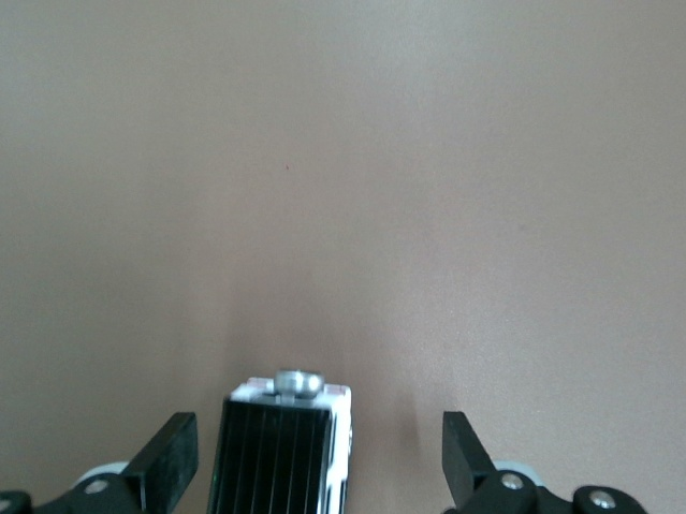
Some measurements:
Depth check: which is nearer the camera, pixel (387, 384) or pixel (4, 285)?
Pixel (387, 384).

Tell me how far into the scene pixel (643, 479) sits, measured from the camera.
Approximately 18 cm.

Tell me how far into the scene pixel (516, 489) sits, measured from the camera.
Approximately 10 cm.

